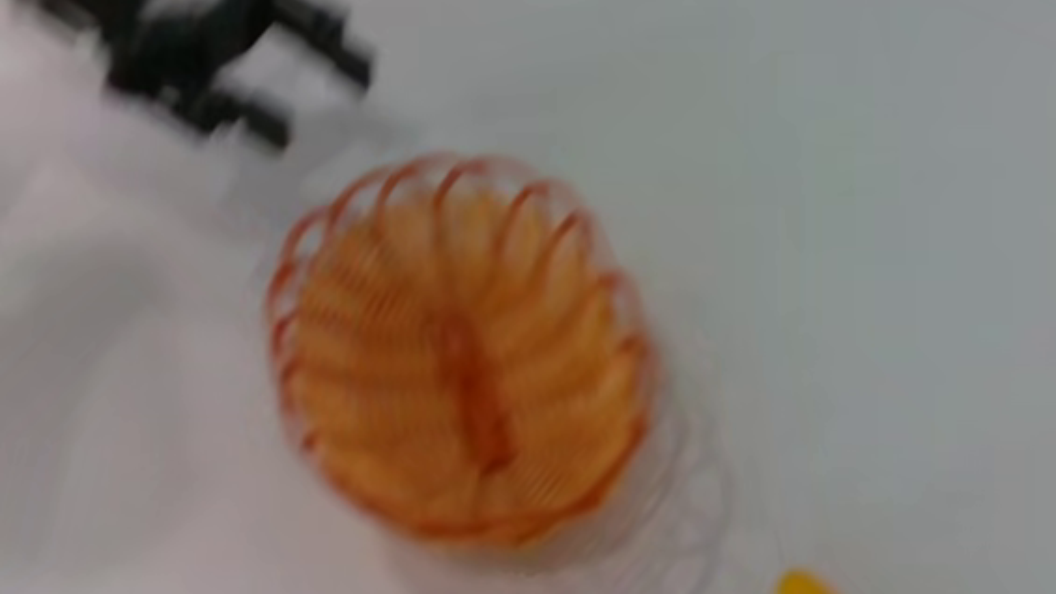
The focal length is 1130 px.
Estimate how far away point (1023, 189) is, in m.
0.477
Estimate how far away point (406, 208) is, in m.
0.466
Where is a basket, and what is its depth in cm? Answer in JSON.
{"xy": [462, 352], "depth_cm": 43.2}
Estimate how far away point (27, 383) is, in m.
0.448
